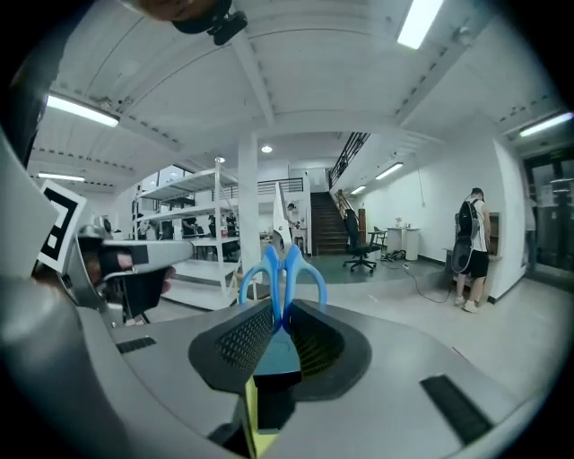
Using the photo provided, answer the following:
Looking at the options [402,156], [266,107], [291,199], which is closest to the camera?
[266,107]

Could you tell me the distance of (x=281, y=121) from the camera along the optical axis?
1.603 m

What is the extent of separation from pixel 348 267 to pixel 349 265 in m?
0.103

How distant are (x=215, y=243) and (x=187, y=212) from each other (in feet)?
1.716

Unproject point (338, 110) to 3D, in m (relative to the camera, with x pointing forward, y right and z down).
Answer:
(1.475, 0.748, -1.726)

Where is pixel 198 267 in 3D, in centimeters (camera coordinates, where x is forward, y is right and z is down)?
(164.8, -120.8, 49.9)

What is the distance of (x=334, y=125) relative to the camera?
1.529m

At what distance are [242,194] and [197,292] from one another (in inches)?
62.44

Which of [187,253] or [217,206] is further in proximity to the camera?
[217,206]

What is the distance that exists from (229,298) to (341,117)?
290.3 centimetres

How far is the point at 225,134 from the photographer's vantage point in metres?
1.716

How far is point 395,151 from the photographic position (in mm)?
2306

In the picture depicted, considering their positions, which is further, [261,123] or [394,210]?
[394,210]

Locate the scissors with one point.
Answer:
(282,268)

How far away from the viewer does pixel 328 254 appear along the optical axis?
11.461ft

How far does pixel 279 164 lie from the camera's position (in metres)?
6.127

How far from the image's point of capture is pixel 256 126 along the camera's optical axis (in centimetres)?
165.2

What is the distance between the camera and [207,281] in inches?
81.94
